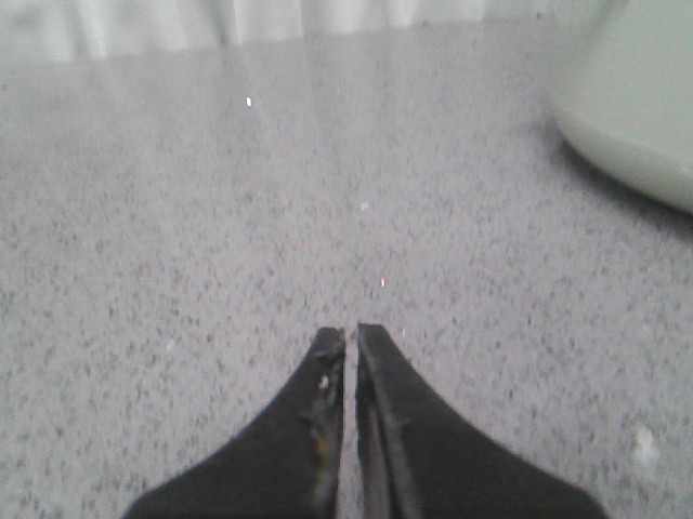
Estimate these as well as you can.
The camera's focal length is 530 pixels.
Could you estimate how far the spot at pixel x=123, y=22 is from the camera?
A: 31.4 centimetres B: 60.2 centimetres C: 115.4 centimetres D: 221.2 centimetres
B: 60.2 centimetres
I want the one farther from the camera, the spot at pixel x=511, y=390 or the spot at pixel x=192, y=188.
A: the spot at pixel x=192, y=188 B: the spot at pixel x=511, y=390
A: the spot at pixel x=192, y=188
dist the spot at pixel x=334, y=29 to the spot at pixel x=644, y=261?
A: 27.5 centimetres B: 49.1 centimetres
B: 49.1 centimetres
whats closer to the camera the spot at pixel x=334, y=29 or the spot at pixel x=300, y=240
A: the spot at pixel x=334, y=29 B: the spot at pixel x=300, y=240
B: the spot at pixel x=300, y=240
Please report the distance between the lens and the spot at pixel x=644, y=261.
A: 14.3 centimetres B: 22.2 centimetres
B: 22.2 centimetres
